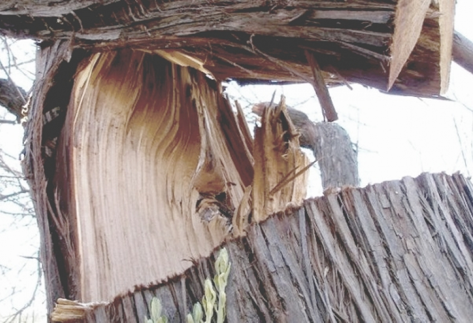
Prompt: would the broken tree trunk at 142,170 be more than 0.6 m across
A. No
B. Yes
Response: A

Prompt: Report the point-to-point distance between the broken tree trunk at 142,170 and the wood splinter at 321,89.
A. 1.5 m
B. 0.4 m
C. 0.7 m
Response: B

Prompt: Let me know the depth of the wood splinter at 321,89.
A. 4.7 m
B. 1.2 m
C. 2.4 m
Response: B

Prompt: Can you estimate how long the wood splinter at 321,89 is? Round it.
Response: 0.1 m.

